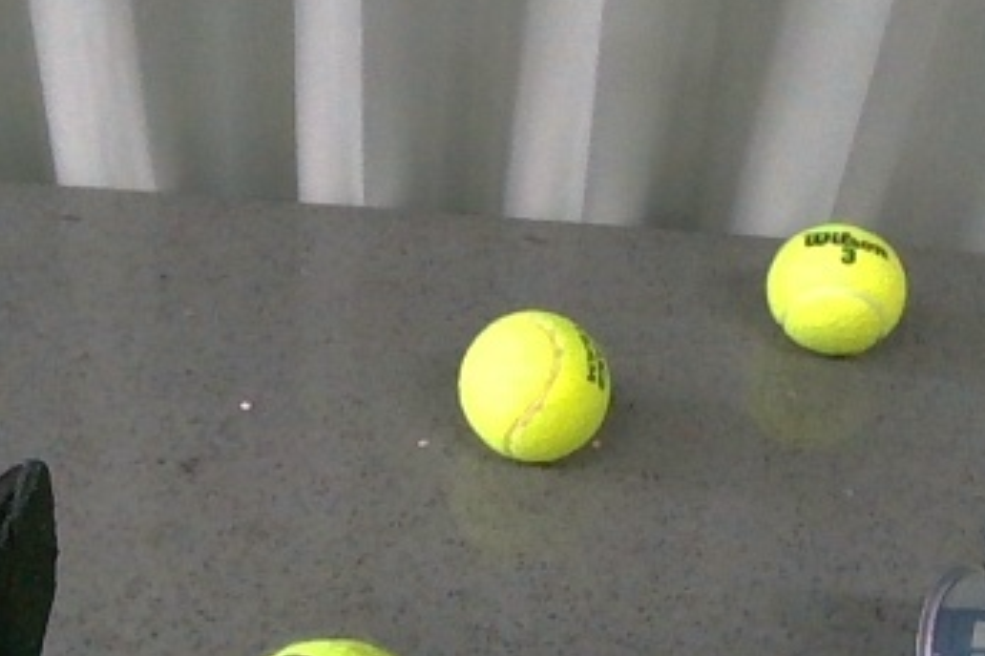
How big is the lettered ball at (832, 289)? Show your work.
True size ≈ 6.8 cm
Edge pixels: (765, 289), (906, 289)
Apparent size = 906 - 765 = 141 px
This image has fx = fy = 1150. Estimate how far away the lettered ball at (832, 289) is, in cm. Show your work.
Depth = focal length * true size / apparent size = 1150 * 6.8 / 141 = 55.5 cm
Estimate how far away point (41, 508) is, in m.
0.097
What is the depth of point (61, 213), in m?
0.690
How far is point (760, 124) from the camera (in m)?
0.679
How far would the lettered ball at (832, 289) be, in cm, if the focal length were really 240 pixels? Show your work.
Depth = focal length * true size / apparent size = 240 * 6.8 / 141 = 11.6 cm
